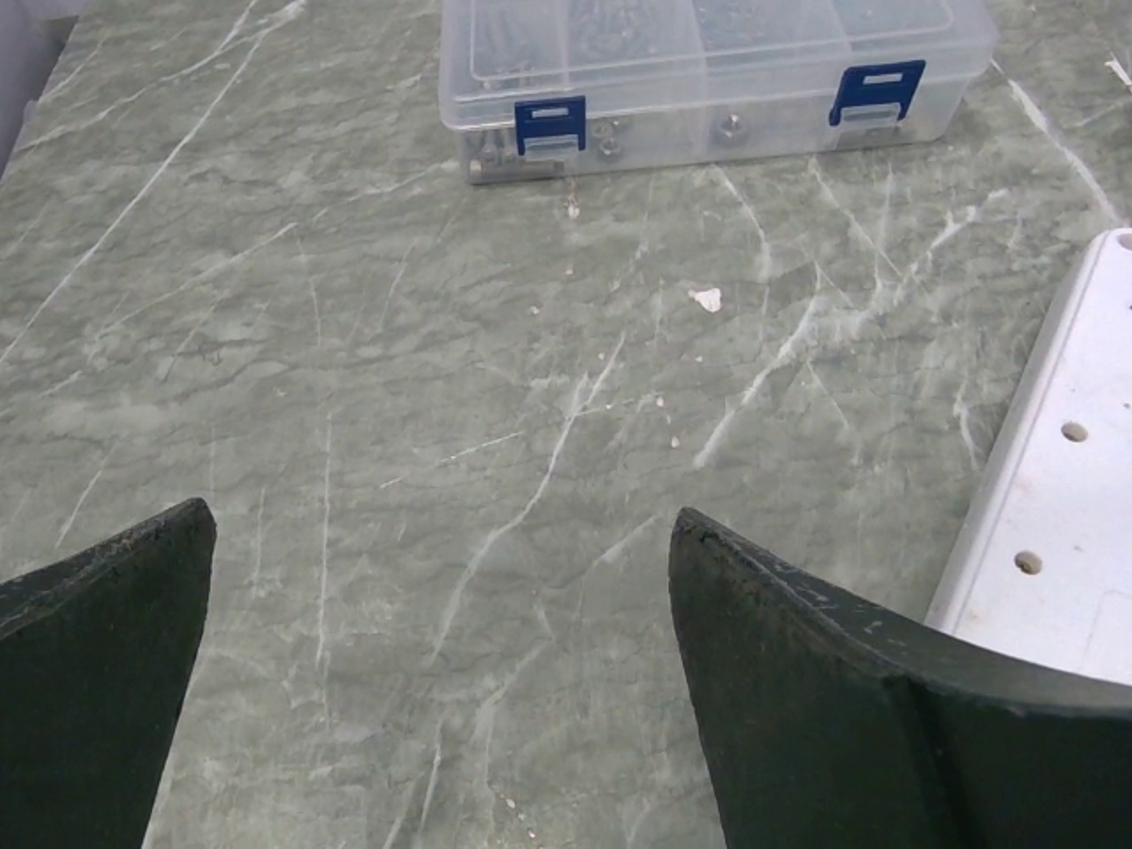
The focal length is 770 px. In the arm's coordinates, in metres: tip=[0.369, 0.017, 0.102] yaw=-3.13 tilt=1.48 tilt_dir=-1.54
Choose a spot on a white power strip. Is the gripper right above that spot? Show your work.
White power strip: at (1081, 588)
Going straight down, the gripper lands at: (493, 658)
Error right in the picture ≈ 0.144 m
Error up in the picture ≈ 0.002 m
Picture right, in the arm's axes = (cos(yaw), sin(yaw)) = (cos(-3.13), sin(-3.13)) = (-1.000, -0.012)
Picture up, in the arm's axes = (-sin(yaw), cos(yaw)) = (0.012, -1.000)
Move = error right × picture right + error up × picture up = 0.144 × (-1.000, -0.012) + 0.002 × (0.012, -1.000) = (-0.144, -0.004) m
New position = tip + move = (0.369, 0.017) + (-0.144, -0.004) = (0.225, 0.013) m
Length of the move = √((-0.144)² + (-0.004)²) = 0.144 m
Lined up (within 0.02 m)? 0.144 ≥ 0.02, so no
